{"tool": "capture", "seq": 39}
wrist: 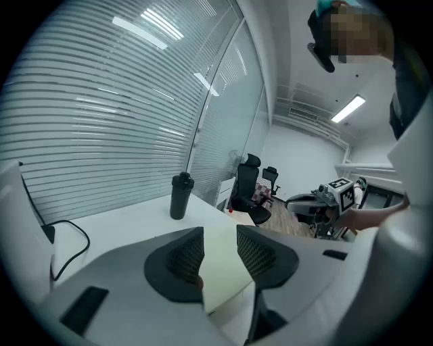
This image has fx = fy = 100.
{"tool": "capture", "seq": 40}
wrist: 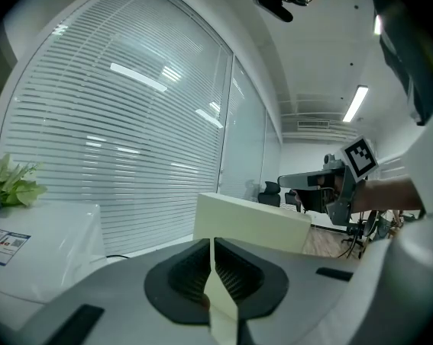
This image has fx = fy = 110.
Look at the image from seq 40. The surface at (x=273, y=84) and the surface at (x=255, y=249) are 290 centimeters apart.
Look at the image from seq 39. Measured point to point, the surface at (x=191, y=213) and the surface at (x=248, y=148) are 148 centimeters apart.
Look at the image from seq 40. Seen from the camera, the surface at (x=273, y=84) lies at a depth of 195 centimeters.
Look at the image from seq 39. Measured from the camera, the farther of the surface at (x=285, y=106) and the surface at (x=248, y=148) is the surface at (x=285, y=106).
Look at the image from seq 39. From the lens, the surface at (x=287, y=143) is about 286 centimeters away.
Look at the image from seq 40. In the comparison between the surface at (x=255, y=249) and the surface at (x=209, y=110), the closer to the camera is the surface at (x=255, y=249).
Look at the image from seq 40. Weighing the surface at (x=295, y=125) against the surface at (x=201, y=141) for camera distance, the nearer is the surface at (x=201, y=141).
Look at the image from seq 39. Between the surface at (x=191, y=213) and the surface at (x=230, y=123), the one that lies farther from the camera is the surface at (x=230, y=123).
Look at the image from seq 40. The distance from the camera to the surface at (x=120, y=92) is 30 centimeters.
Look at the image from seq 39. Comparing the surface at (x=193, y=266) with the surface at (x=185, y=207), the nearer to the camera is the surface at (x=193, y=266).
